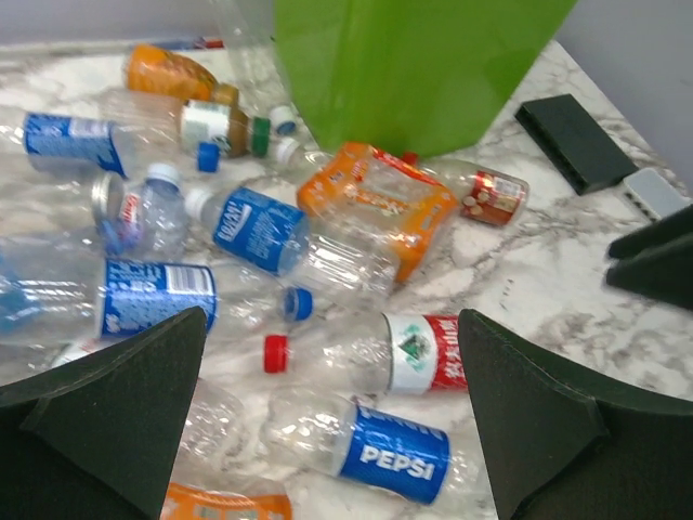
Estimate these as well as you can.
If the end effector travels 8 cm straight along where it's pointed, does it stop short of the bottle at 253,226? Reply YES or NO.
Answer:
YES
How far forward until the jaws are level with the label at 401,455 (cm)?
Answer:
1
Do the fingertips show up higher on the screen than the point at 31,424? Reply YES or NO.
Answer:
YES
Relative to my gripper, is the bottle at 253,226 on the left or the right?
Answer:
left
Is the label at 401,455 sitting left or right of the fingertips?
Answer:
right
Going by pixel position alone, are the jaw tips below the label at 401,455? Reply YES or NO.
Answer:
NO
